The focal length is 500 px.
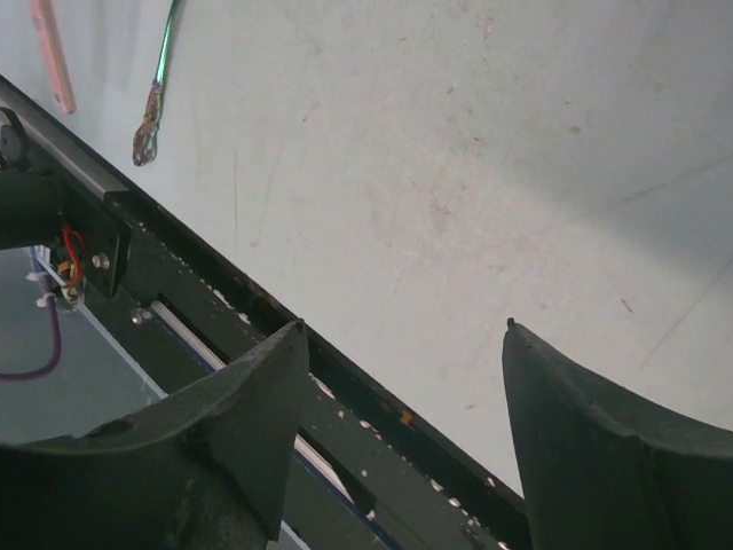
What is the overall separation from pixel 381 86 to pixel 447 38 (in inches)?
1.59

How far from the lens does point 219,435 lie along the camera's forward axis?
81mm

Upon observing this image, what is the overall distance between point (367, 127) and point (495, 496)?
8.04 inches

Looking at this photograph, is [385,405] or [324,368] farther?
[324,368]

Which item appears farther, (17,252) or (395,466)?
(17,252)

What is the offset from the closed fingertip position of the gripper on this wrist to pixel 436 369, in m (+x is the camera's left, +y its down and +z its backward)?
(-0.026, 0.033, -0.110)

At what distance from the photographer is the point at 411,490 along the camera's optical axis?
0.927ft

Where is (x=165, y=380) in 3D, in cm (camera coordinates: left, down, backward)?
(16.1, 8.6, -41.3)

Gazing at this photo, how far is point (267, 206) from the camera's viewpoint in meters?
0.311

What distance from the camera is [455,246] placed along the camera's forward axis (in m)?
0.239

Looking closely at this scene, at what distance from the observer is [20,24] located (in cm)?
44.7

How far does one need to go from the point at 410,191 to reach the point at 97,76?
0.289 metres

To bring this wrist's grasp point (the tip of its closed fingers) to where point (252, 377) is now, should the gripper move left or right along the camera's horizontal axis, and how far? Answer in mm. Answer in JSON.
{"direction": "left", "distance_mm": 34}

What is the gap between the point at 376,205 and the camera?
26.1 cm

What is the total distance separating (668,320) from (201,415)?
181 mm

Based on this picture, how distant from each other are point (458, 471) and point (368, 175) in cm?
16.7

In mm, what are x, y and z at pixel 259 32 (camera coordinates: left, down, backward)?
(61, -138, -287)

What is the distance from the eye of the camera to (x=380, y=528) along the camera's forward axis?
0.303 meters

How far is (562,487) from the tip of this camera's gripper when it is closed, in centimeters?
6.9

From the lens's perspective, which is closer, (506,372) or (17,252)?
(506,372)

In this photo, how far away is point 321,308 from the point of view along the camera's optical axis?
0.300m

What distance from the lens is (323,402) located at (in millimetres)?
312

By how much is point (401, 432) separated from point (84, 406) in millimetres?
382

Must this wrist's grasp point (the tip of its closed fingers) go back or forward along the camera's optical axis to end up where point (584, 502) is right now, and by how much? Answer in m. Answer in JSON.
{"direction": "back", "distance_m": 0.071}

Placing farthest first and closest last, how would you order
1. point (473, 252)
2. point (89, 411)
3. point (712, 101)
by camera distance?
point (89, 411) > point (473, 252) > point (712, 101)

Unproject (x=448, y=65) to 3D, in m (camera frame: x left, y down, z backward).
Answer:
(-0.038, -0.096, -0.223)

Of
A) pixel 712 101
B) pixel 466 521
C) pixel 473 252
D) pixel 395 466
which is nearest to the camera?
pixel 712 101
